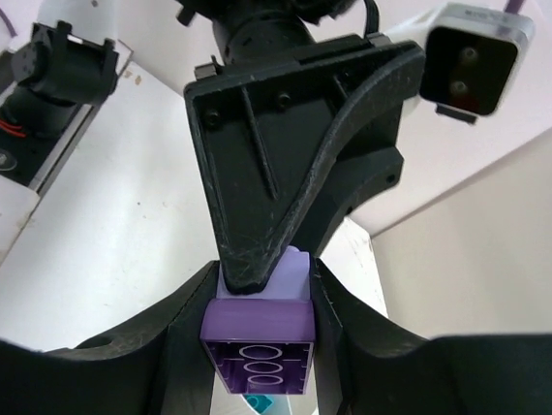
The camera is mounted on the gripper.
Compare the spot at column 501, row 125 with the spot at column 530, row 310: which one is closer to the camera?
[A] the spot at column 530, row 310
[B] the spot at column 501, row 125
A
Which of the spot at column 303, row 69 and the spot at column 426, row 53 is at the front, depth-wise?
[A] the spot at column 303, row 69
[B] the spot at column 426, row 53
A
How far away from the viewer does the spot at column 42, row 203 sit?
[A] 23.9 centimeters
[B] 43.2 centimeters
B
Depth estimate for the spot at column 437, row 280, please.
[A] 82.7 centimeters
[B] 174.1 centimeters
A
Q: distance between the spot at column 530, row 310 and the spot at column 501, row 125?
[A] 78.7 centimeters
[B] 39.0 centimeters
B
